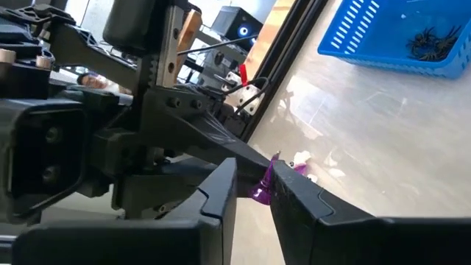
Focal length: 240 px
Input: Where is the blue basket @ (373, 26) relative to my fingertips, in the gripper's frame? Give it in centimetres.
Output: 17.6 right, 7.5 up, 25.2 forward
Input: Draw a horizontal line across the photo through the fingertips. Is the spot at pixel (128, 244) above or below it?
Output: Below
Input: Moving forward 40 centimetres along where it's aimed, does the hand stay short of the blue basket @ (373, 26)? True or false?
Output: False
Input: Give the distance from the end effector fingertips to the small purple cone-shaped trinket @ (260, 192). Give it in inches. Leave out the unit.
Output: 0.7
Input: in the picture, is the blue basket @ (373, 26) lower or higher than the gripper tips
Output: Higher
